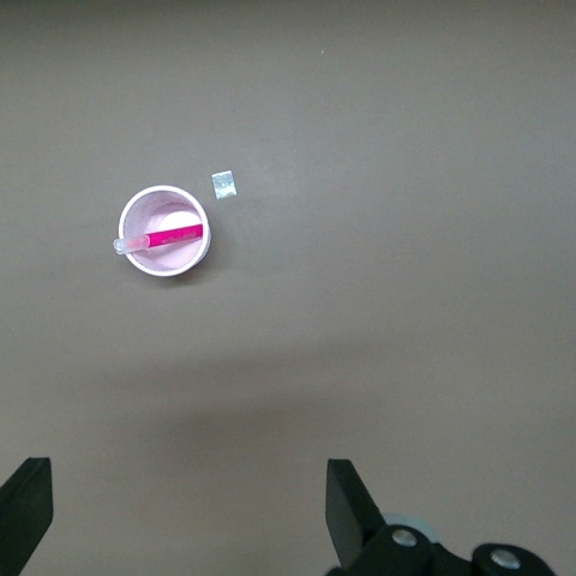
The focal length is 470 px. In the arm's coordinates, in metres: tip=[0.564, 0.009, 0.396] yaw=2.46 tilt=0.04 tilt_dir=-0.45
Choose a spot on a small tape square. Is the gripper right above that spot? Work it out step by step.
Small tape square: pixel (223, 186)
Going straight down, the gripper lands at: (226, 312)
Gap right in the image ≈ 0.001 m
Gap up in the image ≈ 0.150 m
Image right, in the arm's axes = (cos(yaw), sin(yaw)) = (cos(2.46), sin(2.46)) = (-0.777, 0.630)
Image up, in the arm's axes = (-sin(yaw), cos(yaw)) = (-0.630, -0.777)
Move = gap right * image right + gap up * image up = 0.001 * (-0.777, 0.630) + 0.150 * (-0.630, -0.777) = (-0.095, -0.116) m
New position = tip + move = (0.564, 0.009) + (-0.095, -0.116) = (0.469, -0.107) m
Length of the move = sqrt((-0.095)^2 + (-0.116)^2) = 0.150 m
Lined up (within 0.02 m)? 0.150 >= 0.02, so no
